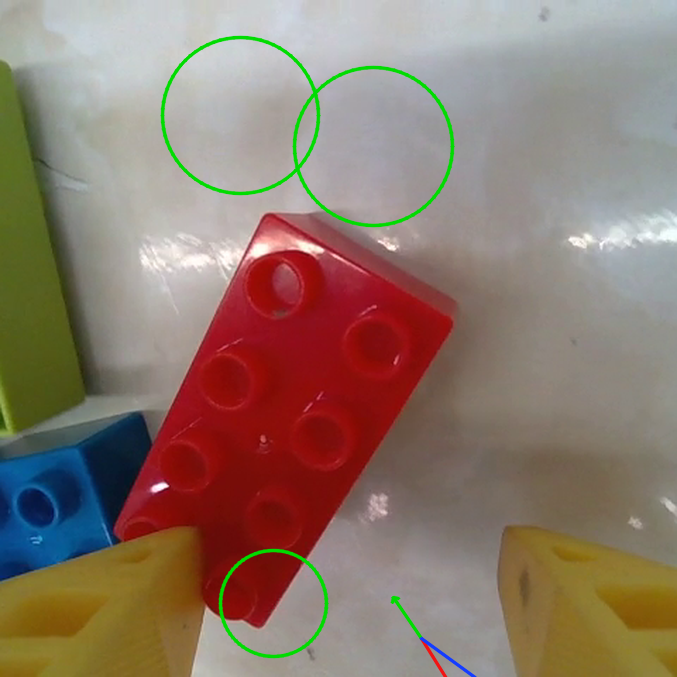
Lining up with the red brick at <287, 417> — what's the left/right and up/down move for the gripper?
1.0 cm left and 2.5 cm up to line up with the red brick at <287, 417>.
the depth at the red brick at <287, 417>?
It's about 8.6 cm away.
